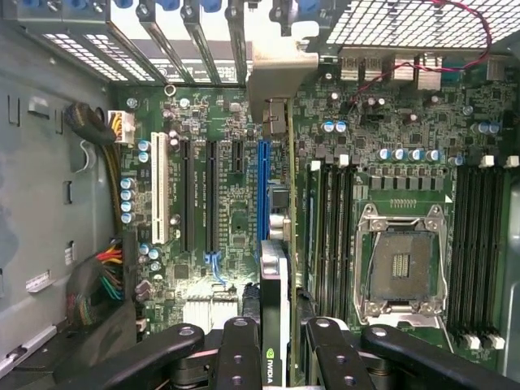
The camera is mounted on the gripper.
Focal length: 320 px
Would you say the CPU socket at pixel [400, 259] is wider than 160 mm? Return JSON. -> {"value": false}
